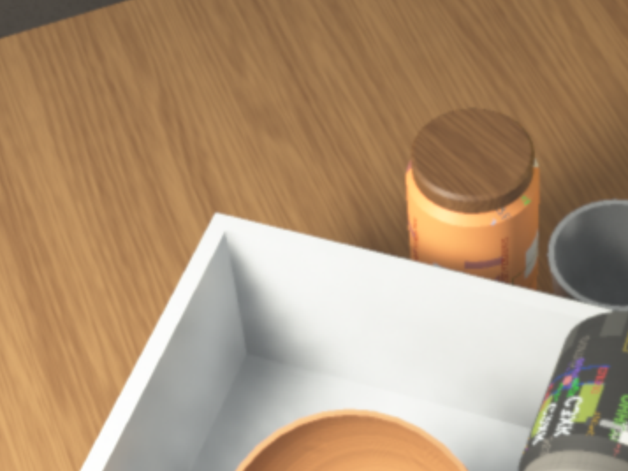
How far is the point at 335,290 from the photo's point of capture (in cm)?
104.2

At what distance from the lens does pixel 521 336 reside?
101.2 cm

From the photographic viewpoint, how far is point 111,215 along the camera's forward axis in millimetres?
1206

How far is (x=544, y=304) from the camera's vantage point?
38.86 inches

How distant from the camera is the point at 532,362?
1.027 metres
